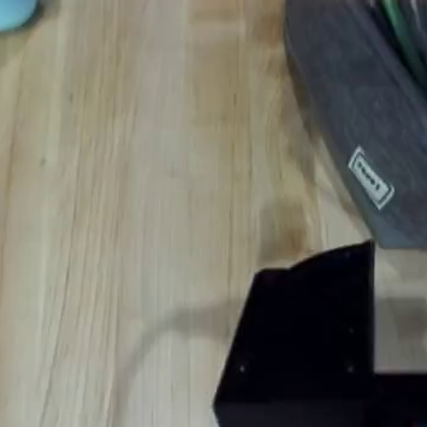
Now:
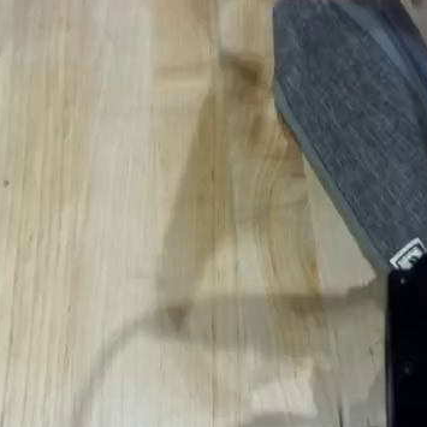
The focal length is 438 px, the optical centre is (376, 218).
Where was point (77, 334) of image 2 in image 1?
[125, 215]
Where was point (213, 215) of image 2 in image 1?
[233, 132]
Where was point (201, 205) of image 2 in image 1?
[224, 123]
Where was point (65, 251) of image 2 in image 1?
[116, 153]
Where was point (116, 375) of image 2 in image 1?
[154, 247]
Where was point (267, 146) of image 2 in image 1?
[279, 80]
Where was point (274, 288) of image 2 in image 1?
[280, 190]
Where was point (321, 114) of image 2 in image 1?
[321, 44]
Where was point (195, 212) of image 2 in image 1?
[219, 128]
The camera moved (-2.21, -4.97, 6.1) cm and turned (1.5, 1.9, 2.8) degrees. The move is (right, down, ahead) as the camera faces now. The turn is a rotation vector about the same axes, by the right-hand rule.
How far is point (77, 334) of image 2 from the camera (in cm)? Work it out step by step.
Match in image 1: (125, 215)
Lens distortion: small
With the camera's turn undone = (125, 215) rotated by (-1.5, -1.9, -2.8) degrees = (106, 239)
Shift in y = 239 - 334 = -95 px
Pixels from centre = 239 - 218 = 21 px
Depth = (focal length · move down - pixels from centre · move ahead) / shift = (438 · (-4.97) - 21 · 6.1) / (-95) = (-2176.86 - 128.1) / (-95) = -2304.96 / (-95) = 24.3 cm
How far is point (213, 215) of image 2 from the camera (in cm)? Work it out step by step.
Match in image 1: (233, 132)
Lens distortion: small
With the camera's turn undone = (233, 132) rotated by (-1.5, -1.9, -2.8) degrees = (214, 150)
Shift in y = 150 - 215 = -65 px
Pixels from centre = 150 - 218 = -68 px
Depth = (focal length · move down - pixels from centre · move ahead) / shift = (438 · (-4.97) - (-68) · 6.1) / (-65) = (-2176.86 - (-414.8)) / (-65) = -1762.06 / (-65) = 27.1 cm
